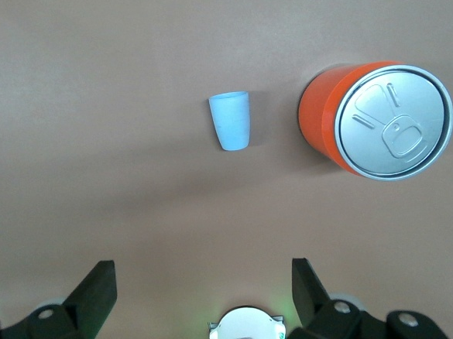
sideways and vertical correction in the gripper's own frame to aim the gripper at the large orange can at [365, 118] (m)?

It's 0.21 m right and 0.08 m up in the gripper's frame.

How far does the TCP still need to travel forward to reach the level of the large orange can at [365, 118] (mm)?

265 mm or so.

